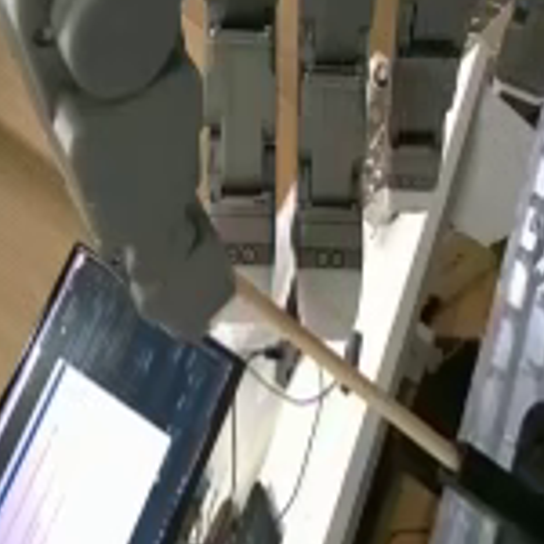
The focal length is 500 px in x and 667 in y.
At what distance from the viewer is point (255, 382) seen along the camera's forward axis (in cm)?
103.5

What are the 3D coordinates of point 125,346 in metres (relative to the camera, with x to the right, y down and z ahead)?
(-0.239, 0.091, 0.849)

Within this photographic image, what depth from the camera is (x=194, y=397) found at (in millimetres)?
838

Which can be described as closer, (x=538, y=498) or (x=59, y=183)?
(x=538, y=498)

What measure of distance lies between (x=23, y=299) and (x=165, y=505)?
1.902 meters

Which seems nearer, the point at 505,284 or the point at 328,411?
the point at 505,284

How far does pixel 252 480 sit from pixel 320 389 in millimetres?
233

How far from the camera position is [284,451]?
735 mm

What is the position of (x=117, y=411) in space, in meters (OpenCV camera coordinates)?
(-0.245, 0.168, 0.836)

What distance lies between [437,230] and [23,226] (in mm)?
2325

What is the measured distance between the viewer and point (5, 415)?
834mm

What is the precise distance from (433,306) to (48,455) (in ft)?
5.293

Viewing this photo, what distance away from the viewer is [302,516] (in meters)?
0.572

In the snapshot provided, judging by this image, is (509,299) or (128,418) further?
(128,418)

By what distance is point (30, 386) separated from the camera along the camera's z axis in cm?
84.0

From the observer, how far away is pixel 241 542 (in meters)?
0.701

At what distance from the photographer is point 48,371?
0.843m

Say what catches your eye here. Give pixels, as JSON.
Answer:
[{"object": "wooden chopstick", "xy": [349, 375]}, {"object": "clear tray", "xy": [531, 226]}]
